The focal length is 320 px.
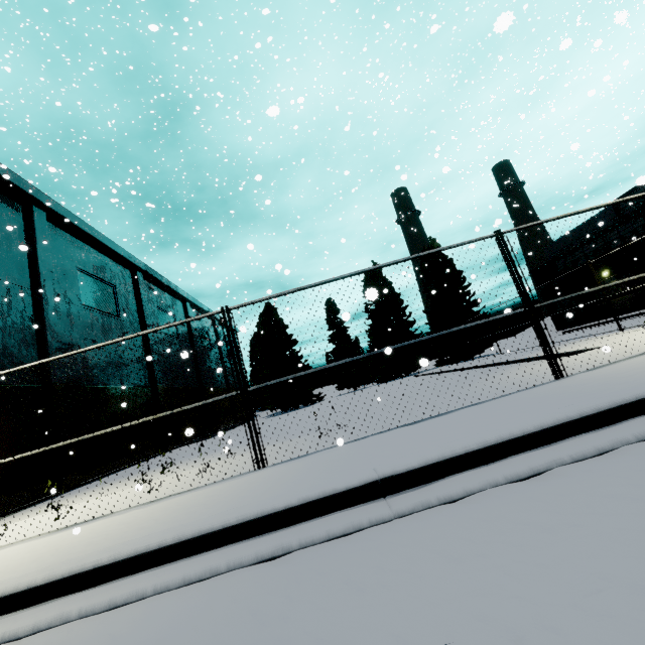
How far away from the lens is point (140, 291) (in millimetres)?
27062

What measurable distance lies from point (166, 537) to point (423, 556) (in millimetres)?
2528

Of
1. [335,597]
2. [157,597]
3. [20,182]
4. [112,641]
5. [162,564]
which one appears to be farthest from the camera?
[20,182]

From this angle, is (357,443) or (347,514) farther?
(357,443)

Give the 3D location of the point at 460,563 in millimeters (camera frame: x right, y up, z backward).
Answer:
(866, -1520, -2031)

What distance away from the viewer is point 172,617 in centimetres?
236

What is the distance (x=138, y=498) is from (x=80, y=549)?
8.86ft

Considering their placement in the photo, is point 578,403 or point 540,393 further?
point 540,393

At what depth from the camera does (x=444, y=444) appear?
3.59 m

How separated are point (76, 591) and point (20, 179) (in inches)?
840

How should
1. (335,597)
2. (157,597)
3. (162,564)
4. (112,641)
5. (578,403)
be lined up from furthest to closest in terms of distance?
1. (578,403)
2. (162,564)
3. (157,597)
4. (112,641)
5. (335,597)

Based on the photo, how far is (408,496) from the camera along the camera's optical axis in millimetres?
3092

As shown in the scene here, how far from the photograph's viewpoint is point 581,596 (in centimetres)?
154

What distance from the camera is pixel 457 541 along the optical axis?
2.25 metres

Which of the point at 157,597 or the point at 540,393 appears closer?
the point at 157,597

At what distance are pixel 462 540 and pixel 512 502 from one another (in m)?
0.64

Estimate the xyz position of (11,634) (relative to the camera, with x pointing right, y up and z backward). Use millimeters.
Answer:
(-2591, -2599, -2688)

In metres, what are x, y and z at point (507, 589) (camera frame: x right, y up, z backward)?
(0.98, -1.42, -1.72)

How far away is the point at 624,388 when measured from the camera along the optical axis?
12.3 ft

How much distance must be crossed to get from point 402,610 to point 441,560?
47 centimetres

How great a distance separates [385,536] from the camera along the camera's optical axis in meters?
2.62

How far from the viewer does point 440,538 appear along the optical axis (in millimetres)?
2348

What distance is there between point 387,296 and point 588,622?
3753 cm
